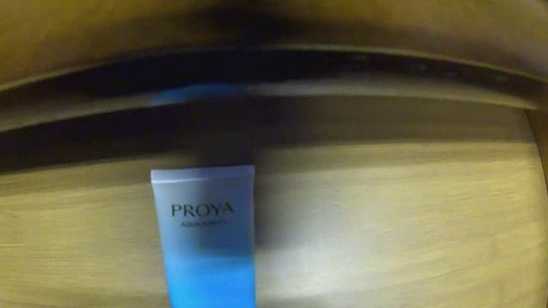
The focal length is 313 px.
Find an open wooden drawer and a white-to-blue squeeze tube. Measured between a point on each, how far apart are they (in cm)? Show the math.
Open wooden drawer: pixel (21, 264), depth ≈ 14.7 cm
White-to-blue squeeze tube: pixel (205, 244), depth ≈ 10.7 cm
Gap in the image plane ≈ 11.7 cm
Depth gap = 14.7 - 10.7 = 4.0 cm
Straight-line distance = √(gap in the image plane² + depth gap²) = √(11.7² + 4.0²) = 12.4 cm
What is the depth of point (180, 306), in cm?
11.4
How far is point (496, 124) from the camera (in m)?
0.156
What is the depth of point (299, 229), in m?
0.150
